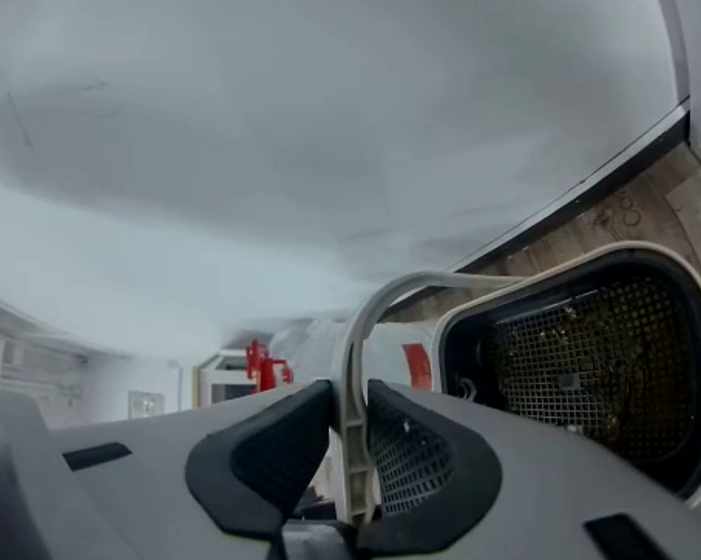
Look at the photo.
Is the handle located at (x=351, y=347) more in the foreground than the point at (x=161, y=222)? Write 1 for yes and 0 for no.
1

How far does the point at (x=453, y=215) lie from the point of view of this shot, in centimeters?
around 33.6 cm

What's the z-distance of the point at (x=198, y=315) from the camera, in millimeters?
around 594 mm

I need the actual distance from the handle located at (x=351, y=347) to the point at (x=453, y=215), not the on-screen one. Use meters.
around 0.305 m

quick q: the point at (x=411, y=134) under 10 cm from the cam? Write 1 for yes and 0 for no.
0

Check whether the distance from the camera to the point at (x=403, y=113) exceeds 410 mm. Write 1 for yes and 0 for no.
0

